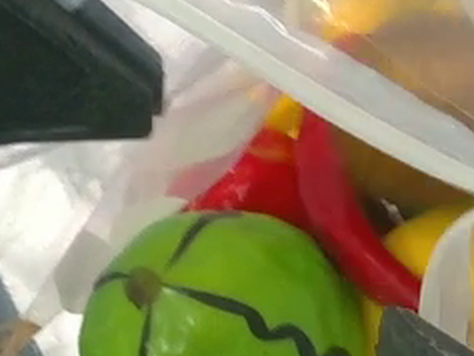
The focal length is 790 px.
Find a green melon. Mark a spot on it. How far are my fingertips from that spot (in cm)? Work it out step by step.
Where the fingertips would meet: at (169, 326), depth: about 14.9 cm
Green melon: at (221, 333), depth: about 19.2 cm
Forward = object depth - fingertip depth = 19.2 - 14.9 = 4.3 cm
Right of the fingertips: about 1.1 cm
Down from the fingertips: about 0.7 cm
Total distance = sqrt(forward^2 + right^2 + down^2) = sqrt(4.3^2 + 1.1^2 + 0.7^2) = 4.5 cm
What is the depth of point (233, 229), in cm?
21.0
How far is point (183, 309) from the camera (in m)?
0.19
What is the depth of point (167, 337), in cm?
19.4
